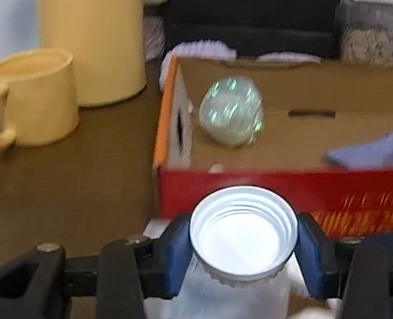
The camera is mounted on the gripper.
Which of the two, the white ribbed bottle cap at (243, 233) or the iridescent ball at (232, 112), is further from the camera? iridescent ball
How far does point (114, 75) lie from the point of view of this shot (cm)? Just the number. 47
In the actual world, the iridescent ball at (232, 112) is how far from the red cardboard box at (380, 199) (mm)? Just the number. 166
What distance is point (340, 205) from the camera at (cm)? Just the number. 25
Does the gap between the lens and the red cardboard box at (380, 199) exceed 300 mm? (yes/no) no
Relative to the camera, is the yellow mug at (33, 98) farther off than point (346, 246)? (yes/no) yes
